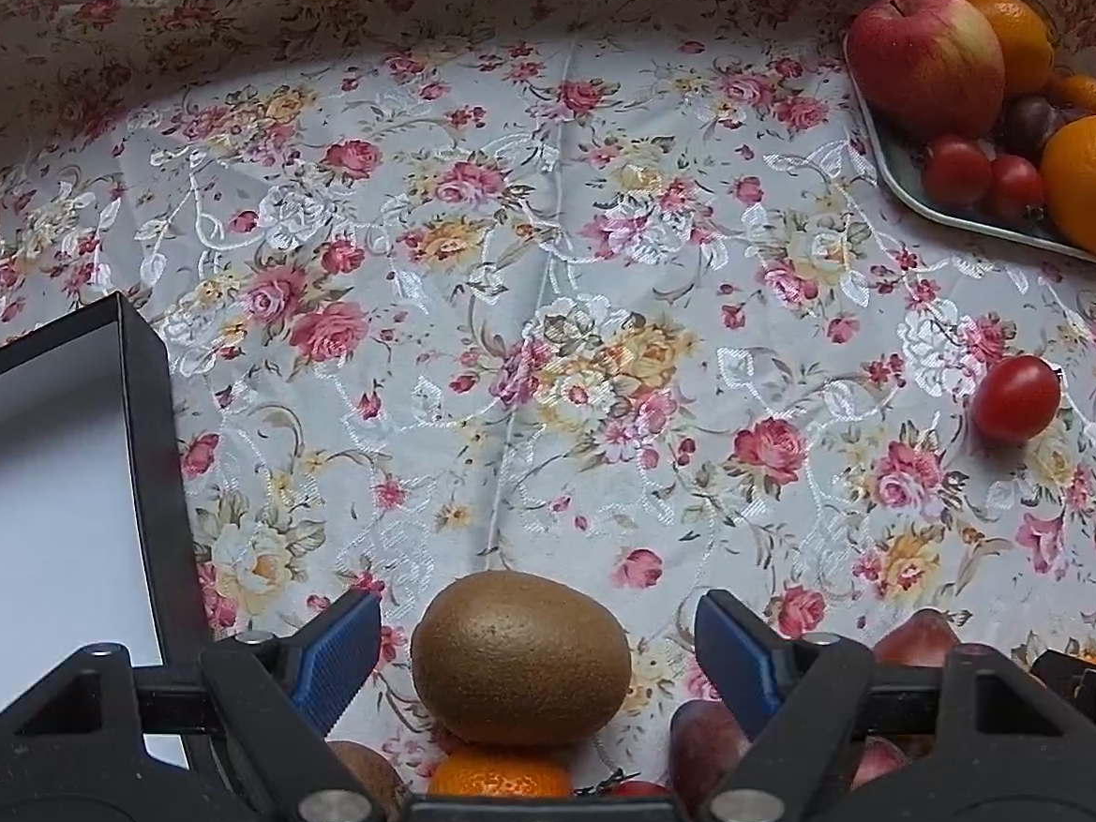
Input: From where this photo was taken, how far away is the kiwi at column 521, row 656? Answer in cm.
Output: 16.1 cm.
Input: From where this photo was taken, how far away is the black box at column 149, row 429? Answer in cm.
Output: 20.2 cm.
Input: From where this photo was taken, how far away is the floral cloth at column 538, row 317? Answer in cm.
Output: 24.3 cm.
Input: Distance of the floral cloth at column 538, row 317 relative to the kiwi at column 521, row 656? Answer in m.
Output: 0.125 m.
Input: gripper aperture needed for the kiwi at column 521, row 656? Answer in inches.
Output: 2.2 in.
